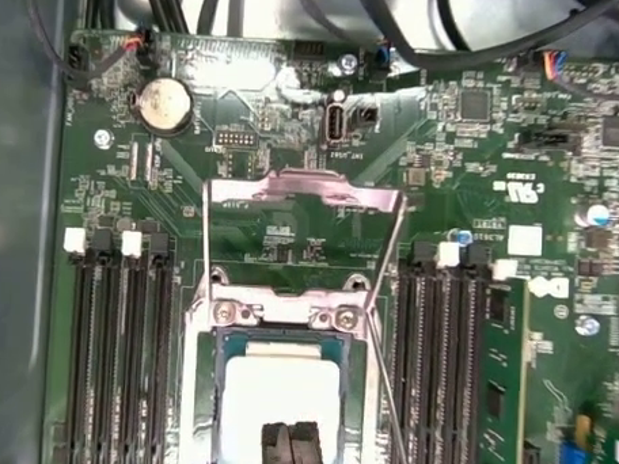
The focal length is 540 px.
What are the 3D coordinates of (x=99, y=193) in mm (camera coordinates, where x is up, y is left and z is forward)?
(15, 83, 205)

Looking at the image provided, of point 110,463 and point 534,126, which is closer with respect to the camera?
point 110,463

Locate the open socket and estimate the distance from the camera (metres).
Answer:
[281,315], 0.207 metres

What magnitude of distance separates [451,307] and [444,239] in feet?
0.088

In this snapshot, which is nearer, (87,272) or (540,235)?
(87,272)

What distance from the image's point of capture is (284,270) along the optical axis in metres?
0.213

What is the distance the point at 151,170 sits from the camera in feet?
0.682

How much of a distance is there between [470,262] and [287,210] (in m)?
0.071

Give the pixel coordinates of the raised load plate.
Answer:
[300,191]

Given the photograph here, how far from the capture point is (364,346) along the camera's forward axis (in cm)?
21.3

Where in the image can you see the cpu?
(281,396)

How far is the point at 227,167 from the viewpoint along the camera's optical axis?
0.694ft

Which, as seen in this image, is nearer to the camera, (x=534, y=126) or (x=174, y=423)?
(x=174, y=423)

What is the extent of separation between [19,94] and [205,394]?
128mm

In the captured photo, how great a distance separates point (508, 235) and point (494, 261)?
24 mm

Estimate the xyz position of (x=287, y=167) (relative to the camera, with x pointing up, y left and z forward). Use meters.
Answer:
(0.025, 0.009, 0.211)

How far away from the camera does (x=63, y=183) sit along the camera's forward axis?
0.668 ft

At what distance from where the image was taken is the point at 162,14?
220mm

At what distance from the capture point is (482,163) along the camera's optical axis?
8.81 inches

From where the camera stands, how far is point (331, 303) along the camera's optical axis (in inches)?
8.37
